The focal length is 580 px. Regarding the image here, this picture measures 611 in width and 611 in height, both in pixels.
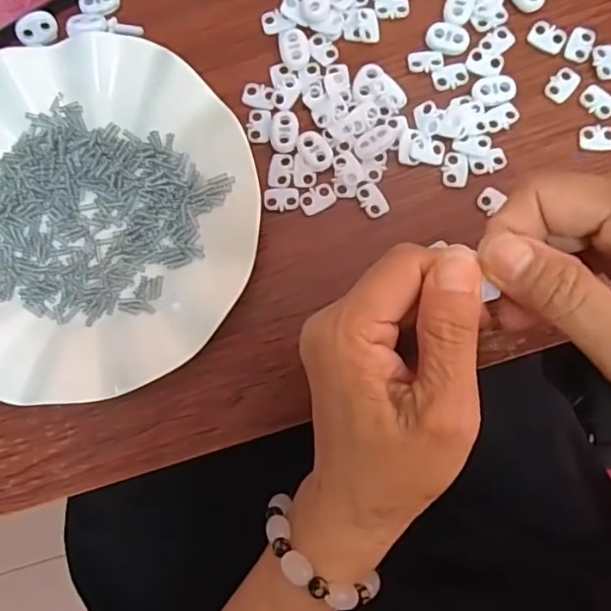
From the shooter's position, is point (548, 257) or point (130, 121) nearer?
point (548, 257)

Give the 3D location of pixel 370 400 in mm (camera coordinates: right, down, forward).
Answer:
(23, 34, 210)

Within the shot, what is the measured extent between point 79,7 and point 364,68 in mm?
165

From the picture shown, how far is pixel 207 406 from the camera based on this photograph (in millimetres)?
297

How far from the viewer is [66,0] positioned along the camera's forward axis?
31.9 centimetres

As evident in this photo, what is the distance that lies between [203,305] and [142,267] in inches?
1.75

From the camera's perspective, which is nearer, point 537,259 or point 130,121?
point 537,259

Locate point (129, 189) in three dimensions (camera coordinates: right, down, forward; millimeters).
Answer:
(-94, -61, 303)

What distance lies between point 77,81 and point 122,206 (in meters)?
0.072

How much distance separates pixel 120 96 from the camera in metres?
0.306

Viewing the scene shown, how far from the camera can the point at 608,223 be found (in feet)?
0.669

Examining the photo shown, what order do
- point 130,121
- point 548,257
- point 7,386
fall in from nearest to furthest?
1. point 548,257
2. point 7,386
3. point 130,121

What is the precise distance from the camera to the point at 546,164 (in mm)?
316

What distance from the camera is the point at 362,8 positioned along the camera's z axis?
12.72 inches

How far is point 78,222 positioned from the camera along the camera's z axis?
0.995ft

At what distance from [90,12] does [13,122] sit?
7.8 centimetres

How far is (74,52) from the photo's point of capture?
30.2 centimetres

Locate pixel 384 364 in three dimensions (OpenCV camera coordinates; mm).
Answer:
(28, 22, 214)

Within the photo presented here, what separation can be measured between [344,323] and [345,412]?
3.3 centimetres

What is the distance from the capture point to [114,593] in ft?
1.286

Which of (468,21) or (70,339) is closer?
(70,339)

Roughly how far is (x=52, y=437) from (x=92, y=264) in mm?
94

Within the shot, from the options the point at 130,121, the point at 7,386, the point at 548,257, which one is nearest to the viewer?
the point at 548,257
